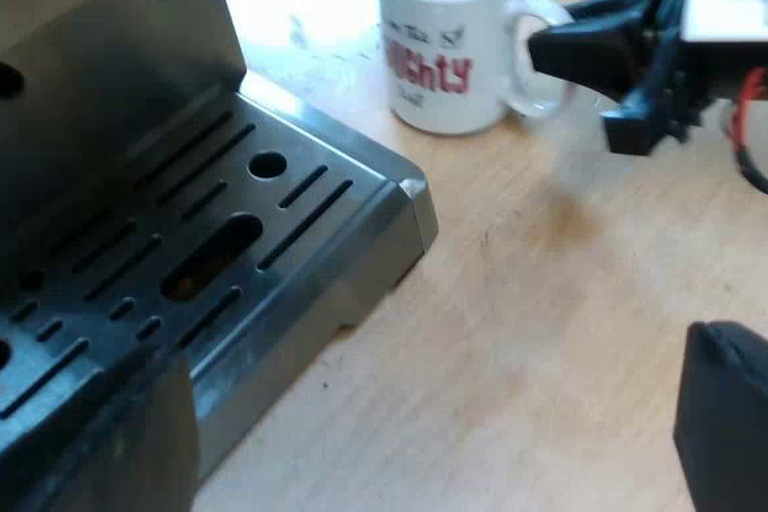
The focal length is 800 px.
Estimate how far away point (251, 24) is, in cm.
55.7
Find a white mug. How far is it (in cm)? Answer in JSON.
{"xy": [448, 21], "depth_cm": 41.8}
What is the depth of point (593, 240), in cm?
44.8
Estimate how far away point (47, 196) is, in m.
0.36
